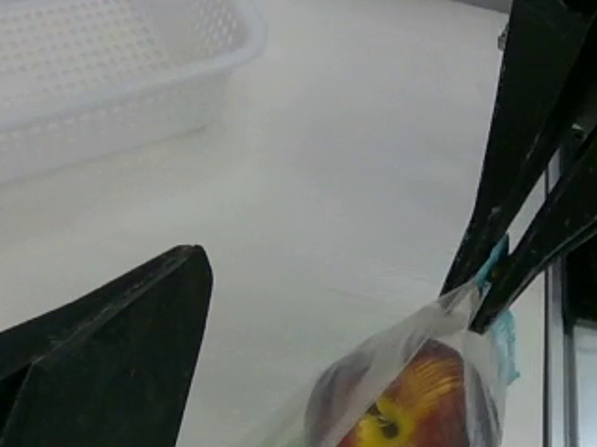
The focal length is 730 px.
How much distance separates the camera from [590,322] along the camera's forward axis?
20.60 inches

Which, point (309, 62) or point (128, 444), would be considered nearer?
point (128, 444)

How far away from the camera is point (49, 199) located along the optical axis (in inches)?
21.75

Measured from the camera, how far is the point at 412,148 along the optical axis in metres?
0.613

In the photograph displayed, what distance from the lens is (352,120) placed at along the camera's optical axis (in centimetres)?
62.6

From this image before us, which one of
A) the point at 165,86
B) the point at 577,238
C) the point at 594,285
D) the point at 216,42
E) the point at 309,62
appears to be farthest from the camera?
the point at 309,62

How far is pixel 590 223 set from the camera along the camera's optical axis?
7.69 inches

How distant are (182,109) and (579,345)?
13.32 inches

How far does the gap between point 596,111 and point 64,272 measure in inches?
16.09

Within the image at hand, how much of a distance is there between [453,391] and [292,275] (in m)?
0.300

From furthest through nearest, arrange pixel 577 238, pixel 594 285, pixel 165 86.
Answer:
pixel 594 285 → pixel 165 86 → pixel 577 238

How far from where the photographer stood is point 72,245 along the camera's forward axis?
0.532 meters

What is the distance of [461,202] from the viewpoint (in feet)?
1.911

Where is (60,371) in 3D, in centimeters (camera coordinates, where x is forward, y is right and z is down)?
(9.7, -2.9, 1.8)

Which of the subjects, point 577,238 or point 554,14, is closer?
point 554,14

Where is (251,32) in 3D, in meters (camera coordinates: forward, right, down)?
(0.523, -0.033, -0.136)

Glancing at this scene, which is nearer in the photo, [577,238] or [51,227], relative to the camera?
[577,238]

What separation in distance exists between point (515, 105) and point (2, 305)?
0.405m

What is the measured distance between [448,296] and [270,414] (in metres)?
0.264

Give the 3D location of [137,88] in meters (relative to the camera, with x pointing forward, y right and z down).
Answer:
(0.481, -0.101, -0.087)

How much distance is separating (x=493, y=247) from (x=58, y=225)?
39.0 centimetres

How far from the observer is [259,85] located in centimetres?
64.0

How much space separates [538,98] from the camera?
0.603 ft
